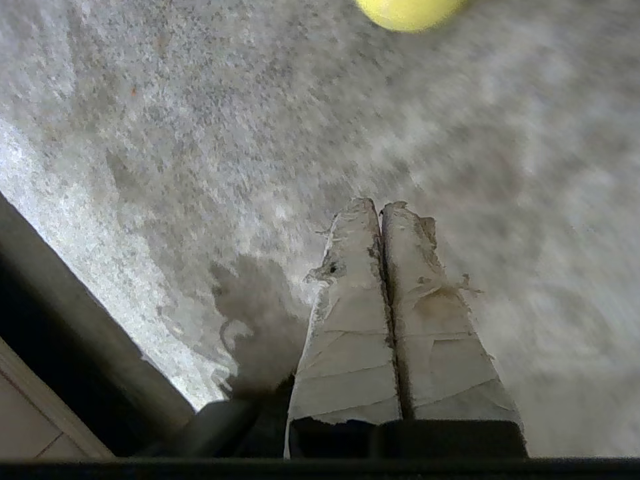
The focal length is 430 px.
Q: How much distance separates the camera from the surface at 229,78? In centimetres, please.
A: 35.9
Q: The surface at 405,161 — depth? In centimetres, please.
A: 31.5
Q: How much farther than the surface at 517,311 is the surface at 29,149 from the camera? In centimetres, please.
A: 28.5
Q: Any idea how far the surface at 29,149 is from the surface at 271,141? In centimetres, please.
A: 44.0
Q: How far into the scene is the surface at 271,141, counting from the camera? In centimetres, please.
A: 37.3
